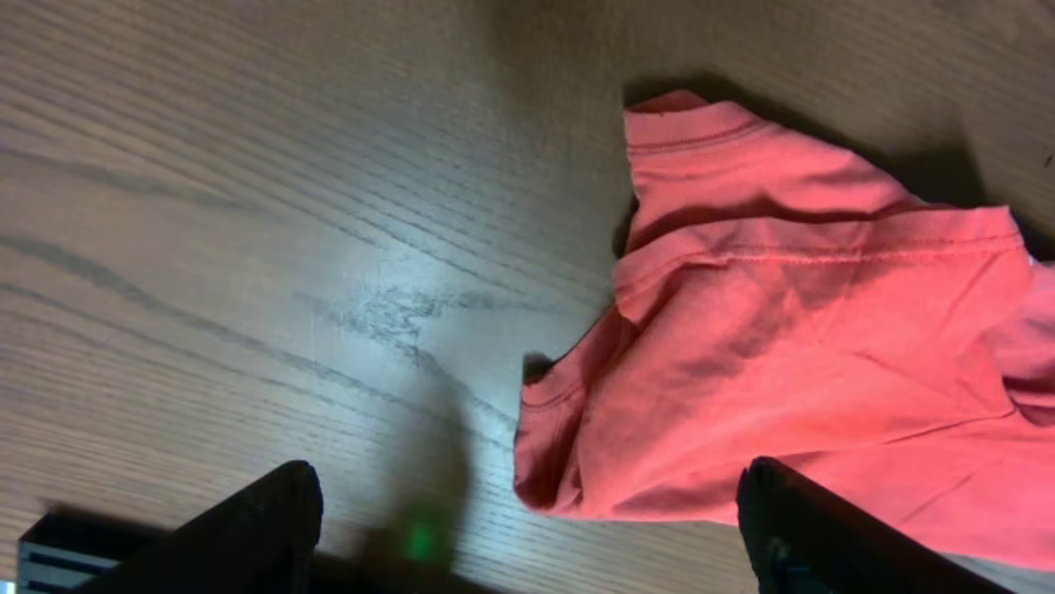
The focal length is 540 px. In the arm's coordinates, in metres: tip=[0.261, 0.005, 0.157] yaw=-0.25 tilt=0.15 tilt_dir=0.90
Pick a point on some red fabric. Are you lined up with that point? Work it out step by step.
Red fabric: pixel (821, 320)
Spot straight below the gripper: (508, 255)
Error right in the image ≈ 0.144 m
Error up in the image ≈ -0.026 m
Image right, in the arm's axes = (cos(yaw), sin(yaw)) = (cos(-0.25), sin(-0.25)) = (0.969, -0.247)
Image up, in the arm's axes = (-sin(yaw), cos(yaw)) = (0.247, 0.969)
Move = error right × image right + error up × image up = 0.144 × (0.969, -0.247) + (-0.026) × (0.247, 0.969) = (0.133, -0.061) m
Goal = tip + move = (0.261, 0.005) + (0.133, -0.061) = (0.394, -0.056) m
Distance to move = √(0.133² + (-0.061)²) = 0.146 m
Lined up (within 0.02 m)? 0.146 ≥ 0.02, so no
